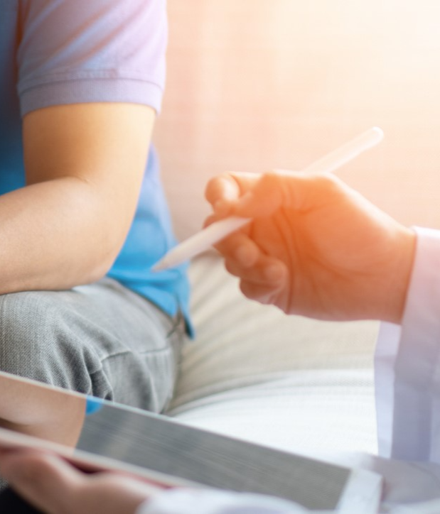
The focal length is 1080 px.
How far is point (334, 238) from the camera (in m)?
0.651
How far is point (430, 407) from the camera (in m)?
0.641
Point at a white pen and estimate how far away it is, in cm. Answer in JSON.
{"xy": [237, 223], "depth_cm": 63.9}
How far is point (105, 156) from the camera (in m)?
0.818
